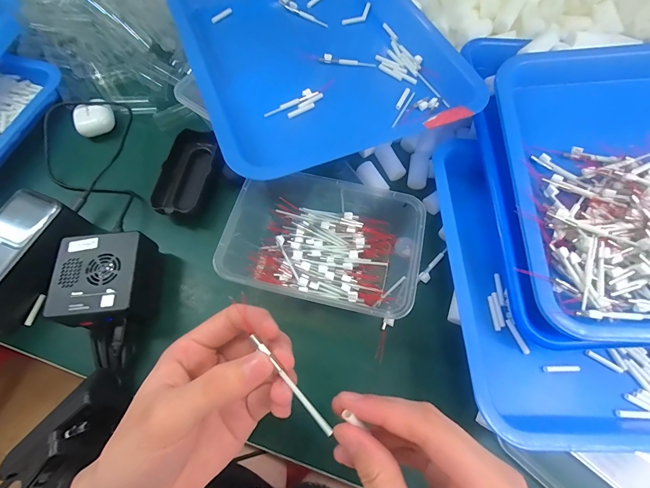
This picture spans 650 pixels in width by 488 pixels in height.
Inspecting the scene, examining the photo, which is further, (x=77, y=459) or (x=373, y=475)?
(x=77, y=459)

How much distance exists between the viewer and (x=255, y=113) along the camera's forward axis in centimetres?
32.2

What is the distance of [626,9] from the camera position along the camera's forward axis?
0.37 meters

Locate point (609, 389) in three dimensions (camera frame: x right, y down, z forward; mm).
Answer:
(239, 122, 271)

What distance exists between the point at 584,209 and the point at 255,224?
30.8 centimetres

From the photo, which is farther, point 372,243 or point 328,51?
point 328,51

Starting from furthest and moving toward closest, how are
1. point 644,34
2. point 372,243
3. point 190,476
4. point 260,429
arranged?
point 644,34
point 372,243
point 260,429
point 190,476

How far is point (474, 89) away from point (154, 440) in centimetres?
37.3

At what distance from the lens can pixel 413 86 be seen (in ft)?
1.16

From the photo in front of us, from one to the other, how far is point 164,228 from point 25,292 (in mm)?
139

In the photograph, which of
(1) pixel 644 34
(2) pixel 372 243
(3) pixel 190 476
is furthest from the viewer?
(1) pixel 644 34

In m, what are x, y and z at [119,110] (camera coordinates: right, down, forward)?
(-0.269, -0.174, 0.422)

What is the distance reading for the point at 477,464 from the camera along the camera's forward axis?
0.457ft

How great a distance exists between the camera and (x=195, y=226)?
0.35 m

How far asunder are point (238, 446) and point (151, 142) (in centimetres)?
36.6

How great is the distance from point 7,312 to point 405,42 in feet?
1.65

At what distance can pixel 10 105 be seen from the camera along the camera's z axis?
0.41m

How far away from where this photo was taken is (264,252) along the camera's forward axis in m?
0.34

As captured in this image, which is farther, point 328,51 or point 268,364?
point 328,51

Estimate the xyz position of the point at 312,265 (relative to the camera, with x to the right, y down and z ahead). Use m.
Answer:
(-0.012, 0.021, 0.309)

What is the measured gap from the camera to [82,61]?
44.2cm

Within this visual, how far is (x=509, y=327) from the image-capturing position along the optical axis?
0.923 feet

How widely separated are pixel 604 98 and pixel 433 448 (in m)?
0.42
